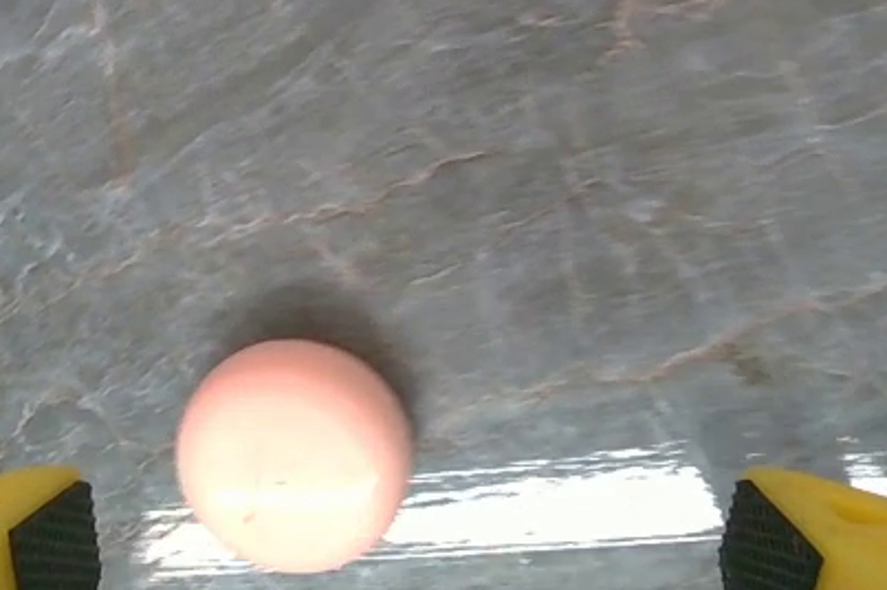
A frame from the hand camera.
Looking at the pink case at 293,454, how wide is it? Round it.
Answer: ~2 in.
What is the distance between the camera and the pink case at 293,454? Round it.
Answer: ~7 in.
